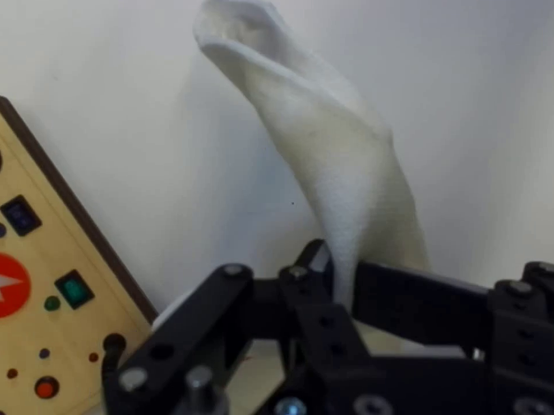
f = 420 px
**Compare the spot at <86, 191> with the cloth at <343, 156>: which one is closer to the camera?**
I'd say the cloth at <343, 156>.

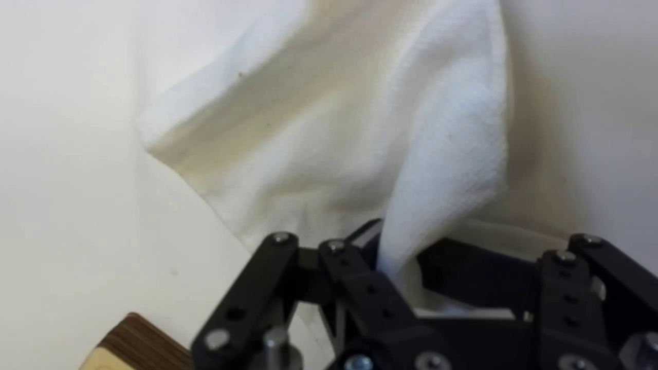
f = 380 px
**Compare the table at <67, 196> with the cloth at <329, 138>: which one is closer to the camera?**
I'd say the cloth.

